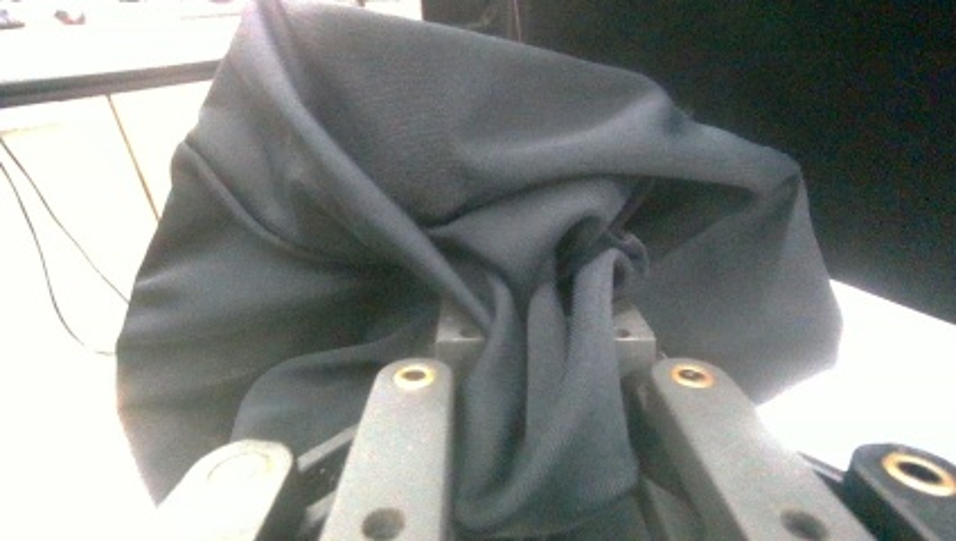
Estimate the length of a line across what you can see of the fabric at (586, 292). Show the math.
Real span: about 14.5 cm
Edge pixels: (154, 239), (836, 324)
Span in the image = sqrt((836 - 154)^2 + (324 - 239)^2) = 687 px
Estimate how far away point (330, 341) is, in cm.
10.8
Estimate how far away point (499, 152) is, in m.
0.09
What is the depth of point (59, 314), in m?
1.14
